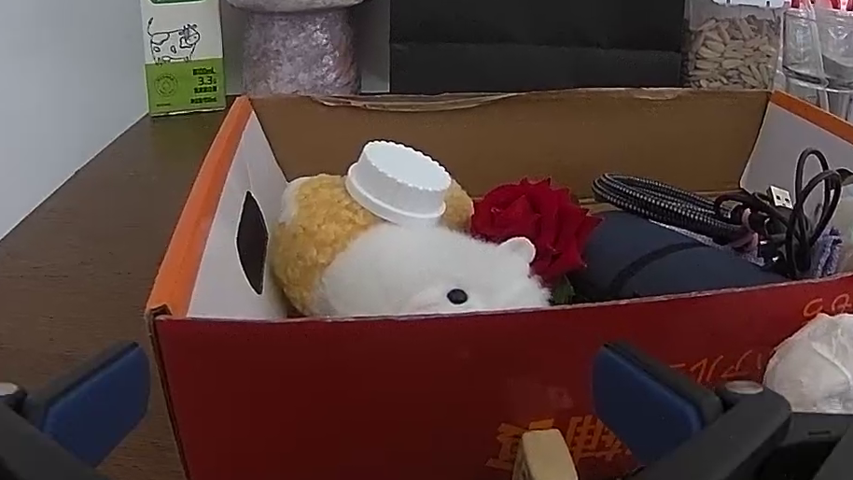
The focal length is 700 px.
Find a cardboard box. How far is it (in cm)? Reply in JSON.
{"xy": [178, 15], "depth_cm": 59.0}
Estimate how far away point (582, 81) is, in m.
0.57
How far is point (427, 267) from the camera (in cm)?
23.9
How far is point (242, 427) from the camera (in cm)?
17.4
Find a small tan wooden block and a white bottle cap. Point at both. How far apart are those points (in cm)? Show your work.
Small tan wooden block: at (546, 479), depth: about 16.2 cm
White bottle cap: at (401, 184), depth: about 25.8 cm
Offset in the image plane: about 8.1 cm
Depth offset = 25.8 - 16.2 = 9.6 cm
Straight-line distance = sqrt(offset in the image plane^2 + depth offset^2) = sqrt(8.1^2 + 9.6^2) = 12.6 cm
